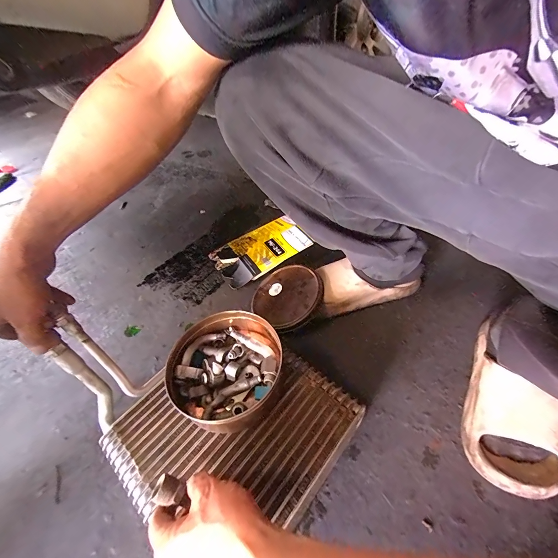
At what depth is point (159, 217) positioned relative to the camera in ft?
2.88

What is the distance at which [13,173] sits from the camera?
1.11 metres

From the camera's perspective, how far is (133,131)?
0.27m

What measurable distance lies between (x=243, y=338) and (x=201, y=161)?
743 mm

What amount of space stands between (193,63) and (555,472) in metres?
0.60

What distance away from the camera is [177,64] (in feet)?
0.83

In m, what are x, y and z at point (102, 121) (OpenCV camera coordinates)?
(-0.163, -0.146, 0.259)

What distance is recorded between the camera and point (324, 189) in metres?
0.31

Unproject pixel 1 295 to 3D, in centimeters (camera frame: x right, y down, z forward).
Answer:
(-28.5, 1.7, 28.8)

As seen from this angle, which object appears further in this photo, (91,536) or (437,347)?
(437,347)

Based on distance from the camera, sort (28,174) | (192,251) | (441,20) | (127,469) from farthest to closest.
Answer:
(28,174) > (192,251) > (127,469) > (441,20)

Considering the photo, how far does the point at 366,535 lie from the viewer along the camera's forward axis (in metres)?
0.33

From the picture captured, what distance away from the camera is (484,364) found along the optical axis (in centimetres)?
40.9

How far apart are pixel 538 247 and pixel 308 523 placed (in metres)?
0.40

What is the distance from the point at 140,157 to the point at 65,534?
0.48m

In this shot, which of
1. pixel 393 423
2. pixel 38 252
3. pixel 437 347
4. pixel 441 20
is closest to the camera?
pixel 441 20

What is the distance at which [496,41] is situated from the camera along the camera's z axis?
0.17 m

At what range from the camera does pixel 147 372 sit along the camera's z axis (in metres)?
0.51

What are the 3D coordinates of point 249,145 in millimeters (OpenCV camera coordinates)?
(-31, -142, 298)

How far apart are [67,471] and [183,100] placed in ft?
1.73

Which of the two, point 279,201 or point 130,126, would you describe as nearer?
point 130,126

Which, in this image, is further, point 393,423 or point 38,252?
point 393,423

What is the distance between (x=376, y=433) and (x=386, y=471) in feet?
0.16
